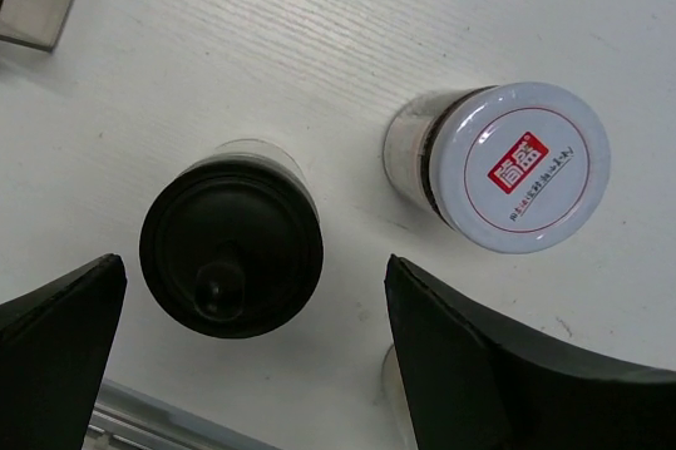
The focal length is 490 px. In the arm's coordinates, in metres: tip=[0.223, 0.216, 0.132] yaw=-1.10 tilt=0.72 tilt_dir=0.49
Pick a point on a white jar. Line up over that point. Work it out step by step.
White jar: at (507, 161)
Going straight down, the gripper lands at: (254, 267)
Gap right in the picture ≈ 0.086 m
Gap up in the picture ≈ 0.032 m
Picture right, in the arm's axes = (cos(yaw), sin(yaw)) = (cos(-1.10), sin(-1.10)) = (0.454, -0.891)
Picture up, in the arm's axes = (-sin(yaw), cos(yaw)) = (0.891, 0.454)
Move = gap right · picture right + gap up · picture up = 0.086 · (0.454, -0.891) + 0.032 · (0.891, 0.454) = (0.068, -0.062) m
New position = tip + move = (0.223, 0.216) + (0.068, -0.062) = (0.291, 0.154) m
Distance to move = √(0.068² + (-0.062)²) = 0.092 m
Lined up to begin with (within 0.02 m)? 0.092 ≥ 0.02, so no
